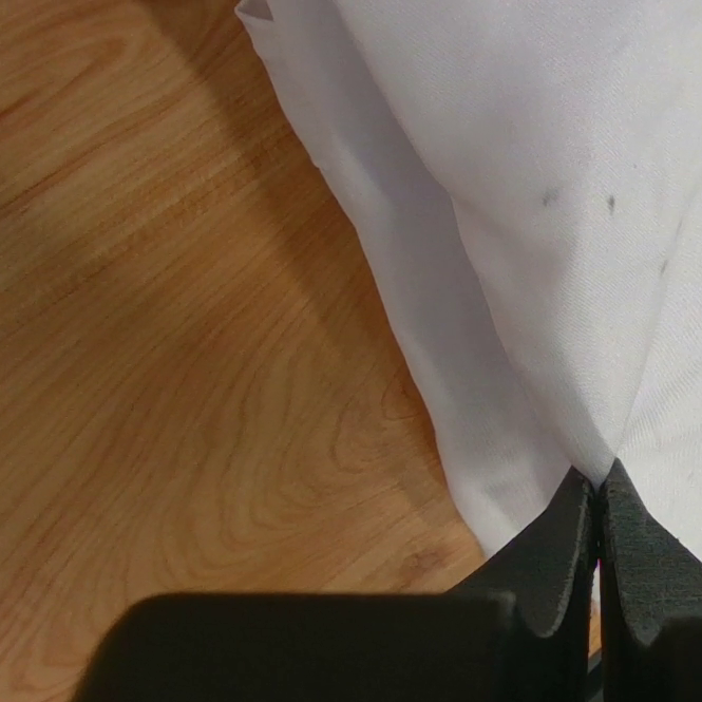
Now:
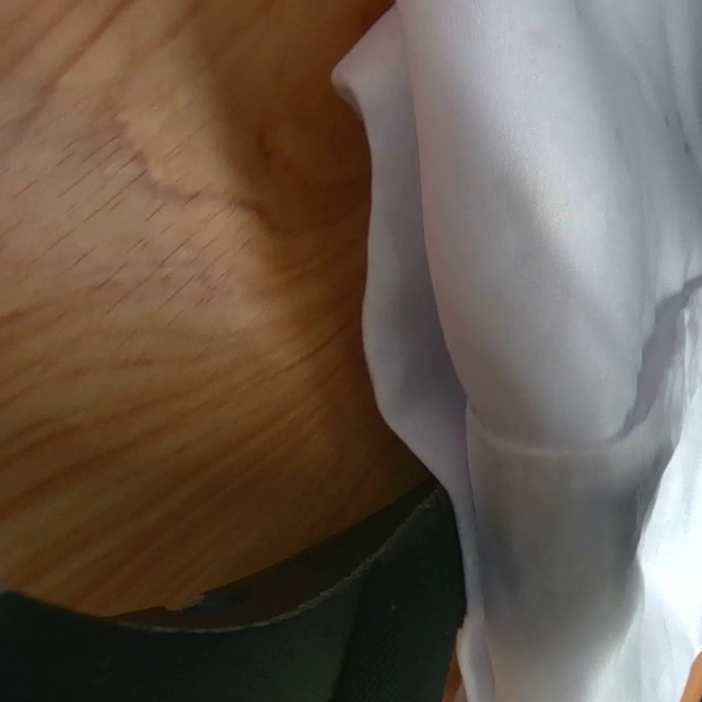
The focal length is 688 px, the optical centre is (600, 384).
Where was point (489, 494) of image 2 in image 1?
moved
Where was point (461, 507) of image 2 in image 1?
on the gripper
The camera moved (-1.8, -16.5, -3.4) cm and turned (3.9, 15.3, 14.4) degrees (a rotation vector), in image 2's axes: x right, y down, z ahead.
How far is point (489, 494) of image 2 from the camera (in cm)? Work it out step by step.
Match in image 1: it moved, so can't triangulate
Depth by eye: about 12.3 cm
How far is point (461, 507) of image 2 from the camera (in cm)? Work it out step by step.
Match in image 1: it moves with the camera, so can't triangulate
Depth by eye: about 12.8 cm
